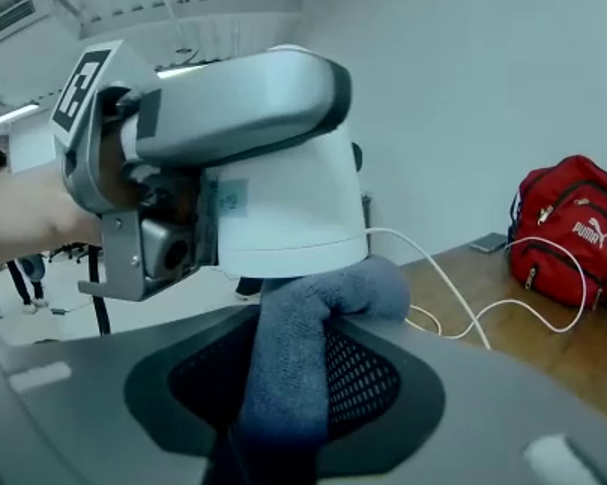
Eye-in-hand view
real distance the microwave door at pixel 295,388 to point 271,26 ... not in this picture
deeper object, point 358,66 vs the grey cloth ... point 358,66
